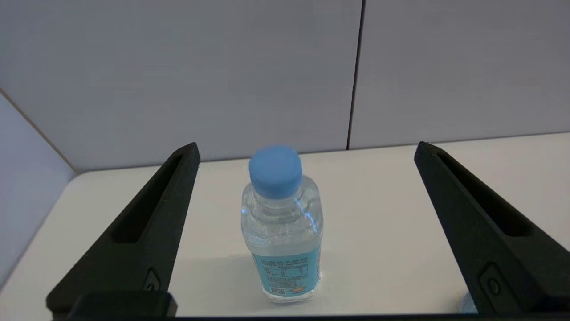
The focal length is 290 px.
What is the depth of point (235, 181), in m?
0.399
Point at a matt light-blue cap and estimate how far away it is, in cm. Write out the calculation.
Pixel: (276, 170)
Edge pixels: (249, 172), (302, 172)
Apparent size = 302 − 249 = 53 px
Real size ≈ 3.1 cm
Distance = focal length × real size / apparent size = 290 × 3.1 / 53 = 17.0 cm
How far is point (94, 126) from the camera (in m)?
0.370
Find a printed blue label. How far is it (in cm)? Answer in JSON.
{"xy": [290, 272], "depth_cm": 22.1}
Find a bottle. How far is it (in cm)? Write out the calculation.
Pixel: (282, 212)
Edge pixels: (242, 229), (322, 219)
Apparent size = √((322 − 242)² + (229 − 219)²) = 81 px
Real size ≈ 5.6 cm
Distance = focal length × real size / apparent size = 290 × 5.6 / 81 = 20.0 cm
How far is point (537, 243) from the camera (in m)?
0.071
